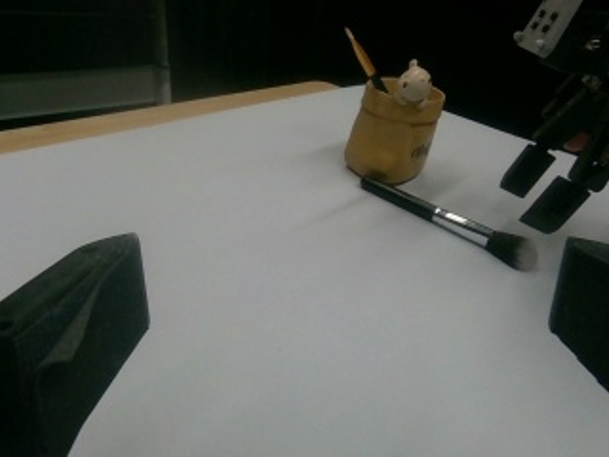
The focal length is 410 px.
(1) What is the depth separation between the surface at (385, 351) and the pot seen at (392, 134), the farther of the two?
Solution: around 5.3 inches
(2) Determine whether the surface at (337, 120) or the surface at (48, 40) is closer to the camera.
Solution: the surface at (337, 120)
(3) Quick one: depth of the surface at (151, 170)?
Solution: around 13.6 inches
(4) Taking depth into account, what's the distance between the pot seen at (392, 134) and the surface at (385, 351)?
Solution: around 7.9 inches
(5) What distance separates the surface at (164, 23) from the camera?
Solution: around 62.9 inches
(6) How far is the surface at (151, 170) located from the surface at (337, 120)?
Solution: around 9.9 inches
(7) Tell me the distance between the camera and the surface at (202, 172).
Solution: around 14.0 inches
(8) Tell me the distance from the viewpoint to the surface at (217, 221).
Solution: around 11.7 inches
